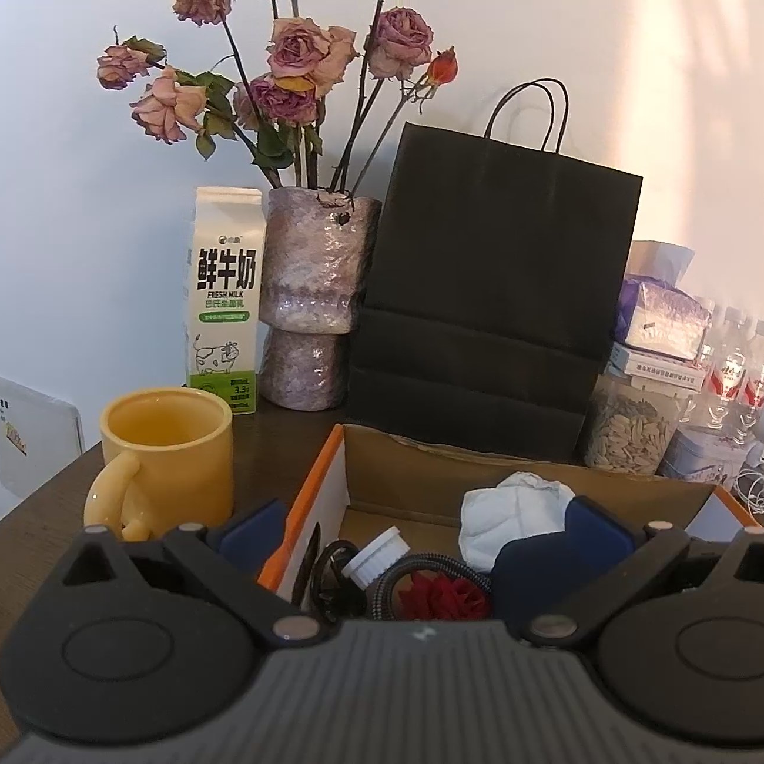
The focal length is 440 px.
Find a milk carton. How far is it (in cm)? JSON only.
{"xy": [224, 300], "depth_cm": 38.9}
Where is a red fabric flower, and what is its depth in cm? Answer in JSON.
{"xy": [445, 597], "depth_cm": 21.1}
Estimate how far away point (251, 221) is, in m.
0.380
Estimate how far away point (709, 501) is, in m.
0.323
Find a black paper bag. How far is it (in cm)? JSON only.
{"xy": [489, 294], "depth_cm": 43.0}
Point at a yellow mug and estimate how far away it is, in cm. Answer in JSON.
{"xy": [166, 453], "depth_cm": 22.2}
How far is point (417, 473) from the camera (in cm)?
31.9
